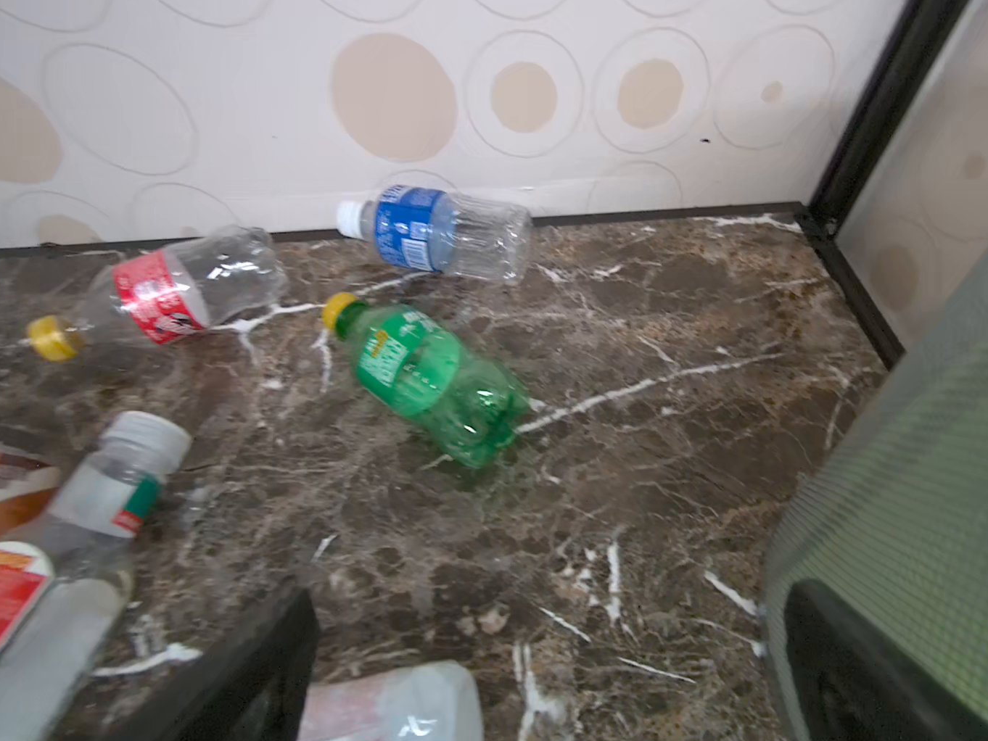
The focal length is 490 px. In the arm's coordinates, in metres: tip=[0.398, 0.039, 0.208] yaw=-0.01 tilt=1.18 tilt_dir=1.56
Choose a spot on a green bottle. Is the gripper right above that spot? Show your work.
Green bottle: pixel (435, 376)
Where the gripper would land: (548, 715)
Offset right in the image ≈ -0.067 m
Offset up in the image ≈ 0.152 m
Image right, in the arm's axes = (cos(yaw), sin(yaw)) = (cos(-0.01), sin(-0.01)) = (1.000, -0.010)
Image up, in the arm's axes = (-sin(yaw), cos(yaw)) = (0.010, 1.000)
Move = offset right × image right + offset up × image up = -0.067 × (1.000, -0.010) + 0.152 × (0.010, 1.000) = (-0.065, 0.153) m
New position = tip + move = (0.398, 0.039) + (-0.065, 0.153) = (0.333, 0.192) m
Length of the move = √((-0.065)² + 0.153²) = 0.166 m
Lined up (within 0.02 m)? 0.166 ≥ 0.02, so no
